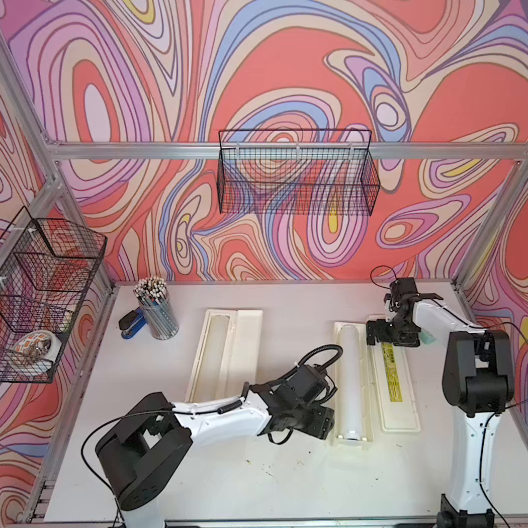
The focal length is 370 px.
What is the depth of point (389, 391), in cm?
93.1
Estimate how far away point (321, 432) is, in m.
0.762
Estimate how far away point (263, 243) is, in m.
1.155
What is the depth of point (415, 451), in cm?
88.0
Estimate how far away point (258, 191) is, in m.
1.028
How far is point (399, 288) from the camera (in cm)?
90.9
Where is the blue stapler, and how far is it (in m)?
(130, 324), 1.071 m
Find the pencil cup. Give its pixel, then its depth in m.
(151, 292), 0.950 m
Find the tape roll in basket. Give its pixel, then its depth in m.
(43, 343), 0.744 m
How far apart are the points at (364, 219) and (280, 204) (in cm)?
25.4
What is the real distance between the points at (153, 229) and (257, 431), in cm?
75.4
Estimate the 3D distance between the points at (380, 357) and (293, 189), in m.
0.518
